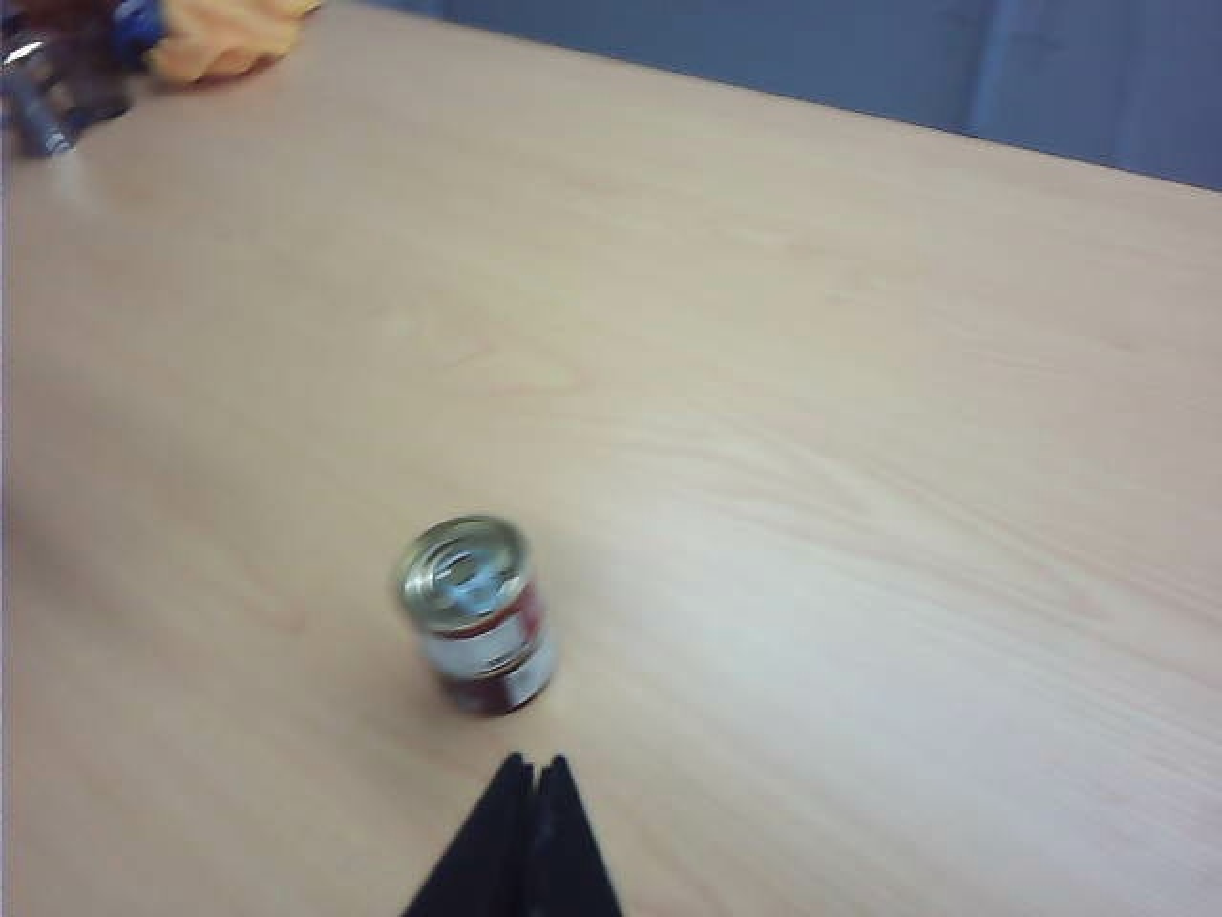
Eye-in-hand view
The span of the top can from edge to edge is 5.3 centimeters.
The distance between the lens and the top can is 34.4 centimeters.
